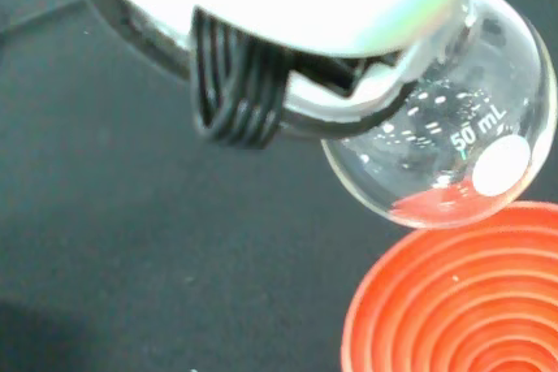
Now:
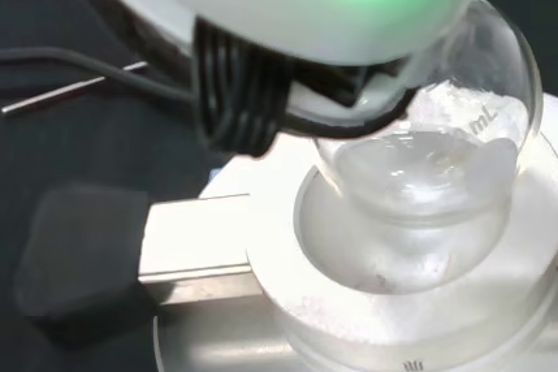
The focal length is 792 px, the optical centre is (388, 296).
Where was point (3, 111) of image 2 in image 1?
out of view
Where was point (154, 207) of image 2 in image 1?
out of view
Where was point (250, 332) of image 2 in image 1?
out of view
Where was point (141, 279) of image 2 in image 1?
out of view
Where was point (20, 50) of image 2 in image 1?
out of view
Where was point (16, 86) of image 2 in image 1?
out of view
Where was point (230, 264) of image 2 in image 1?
out of view
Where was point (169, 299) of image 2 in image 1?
out of view
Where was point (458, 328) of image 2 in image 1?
out of view
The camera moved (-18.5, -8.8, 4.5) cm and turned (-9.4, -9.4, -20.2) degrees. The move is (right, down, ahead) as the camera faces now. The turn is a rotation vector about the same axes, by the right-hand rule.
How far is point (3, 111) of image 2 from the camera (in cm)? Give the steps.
Same point in image 1: out of view, so can't triangulate
Estimated depth: about 39.9 cm
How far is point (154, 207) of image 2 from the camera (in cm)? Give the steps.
Same point in image 1: out of view, so can't triangulate
Estimated depth: about 21.3 cm
